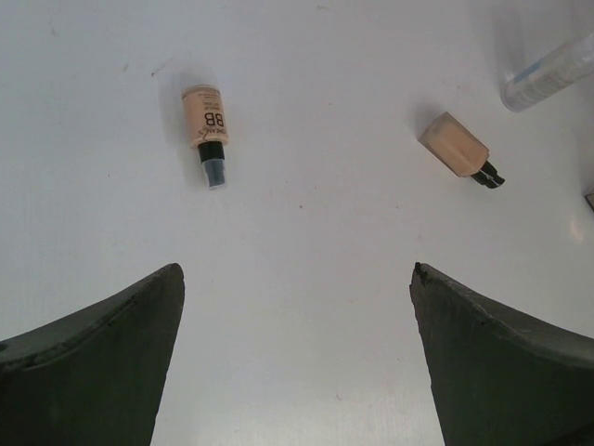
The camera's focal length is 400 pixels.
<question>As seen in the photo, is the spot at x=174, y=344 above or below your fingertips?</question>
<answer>Below.</answer>
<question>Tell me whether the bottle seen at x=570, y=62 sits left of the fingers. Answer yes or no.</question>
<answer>No.</answer>
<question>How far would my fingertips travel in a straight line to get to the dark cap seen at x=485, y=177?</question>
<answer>35.9 centimeters.</answer>
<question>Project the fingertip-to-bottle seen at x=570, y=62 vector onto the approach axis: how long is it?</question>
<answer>29.3 centimeters.</answer>
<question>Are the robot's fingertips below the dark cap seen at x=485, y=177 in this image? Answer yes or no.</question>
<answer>Yes.</answer>
